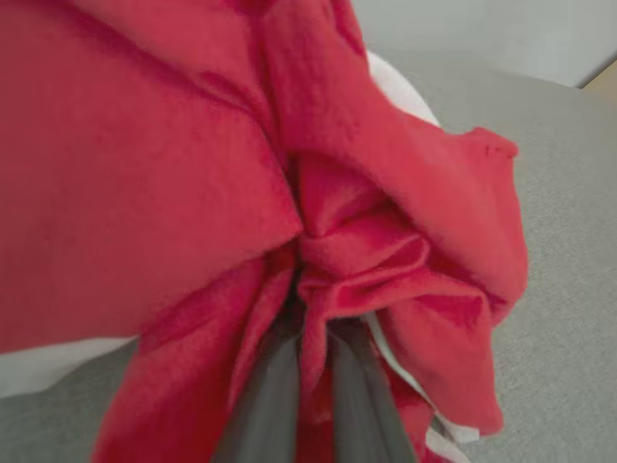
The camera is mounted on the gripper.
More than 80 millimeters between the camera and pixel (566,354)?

Yes.

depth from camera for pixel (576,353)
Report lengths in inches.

5.9 inches.

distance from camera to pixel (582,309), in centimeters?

16.8 centimeters.

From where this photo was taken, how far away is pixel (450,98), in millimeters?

253 millimeters.

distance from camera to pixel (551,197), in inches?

8.5 inches.

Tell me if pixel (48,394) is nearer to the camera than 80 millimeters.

No.

